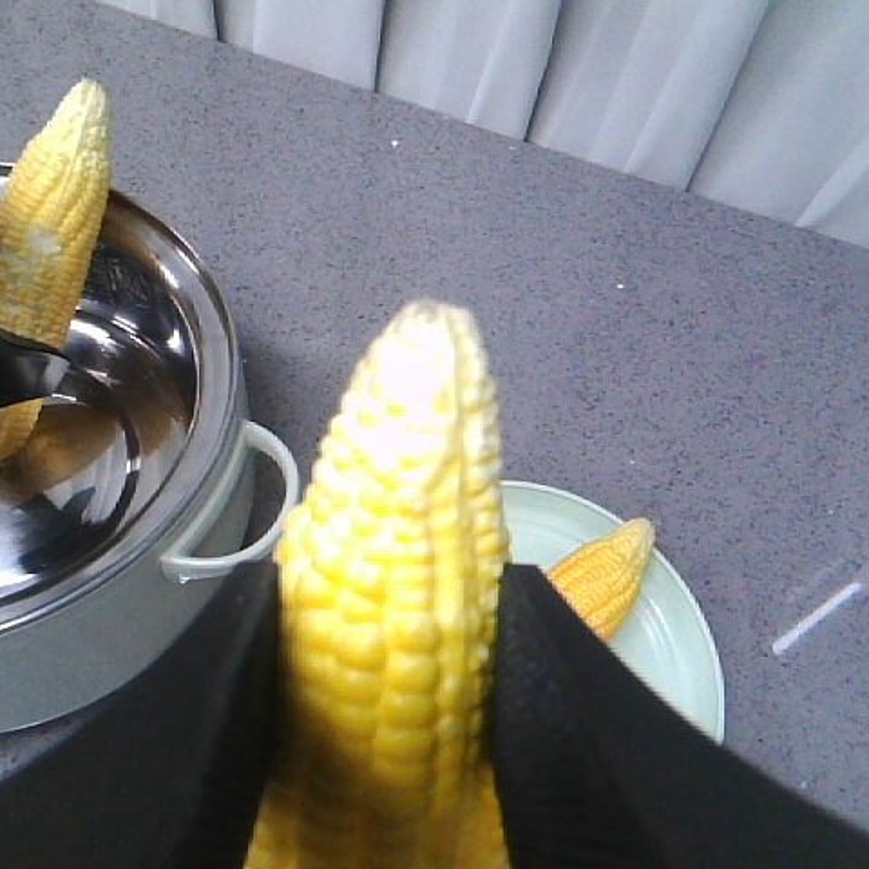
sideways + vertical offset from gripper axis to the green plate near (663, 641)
right: 5.4 inches and down: 7.7 inches
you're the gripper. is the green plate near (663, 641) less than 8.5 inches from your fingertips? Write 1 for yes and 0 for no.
0
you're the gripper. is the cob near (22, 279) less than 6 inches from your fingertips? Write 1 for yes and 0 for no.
0
